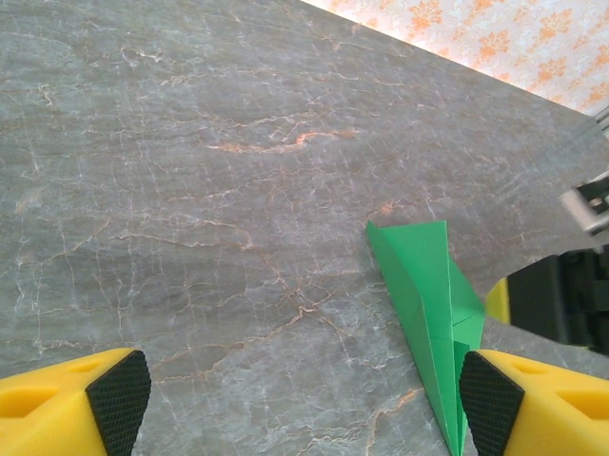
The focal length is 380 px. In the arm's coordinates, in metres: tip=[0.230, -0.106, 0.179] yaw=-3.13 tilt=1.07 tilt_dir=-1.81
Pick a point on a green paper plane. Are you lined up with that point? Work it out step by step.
Green paper plane: at (439, 306)
Where the gripper would land if it went straight down: (193, 423)
Error right in the picture ≈ 0.176 m
Error up in the picture ≈ 0.089 m
Picture right, in the arm's axes = (cos(yaw), sin(yaw)) = (cos(-3.13), sin(-3.13)) = (-1.000, -0.012)
Picture up, in the arm's axes = (-sin(yaw), cos(yaw)) = (0.012, -1.000)
Move = error right · picture right + error up · picture up = 0.176 · (-1.000, -0.012) + 0.089 · (0.012, -1.000) = (-0.175, -0.091) m
Target = tip + move = (0.230, -0.106) + (-0.175, -0.091) = (0.055, -0.197) m
Length of the move = √((-0.175)² + (-0.091)²) = 0.197 m
Lined up (within 0.02 m)? 0.197 ≥ 0.02, so no
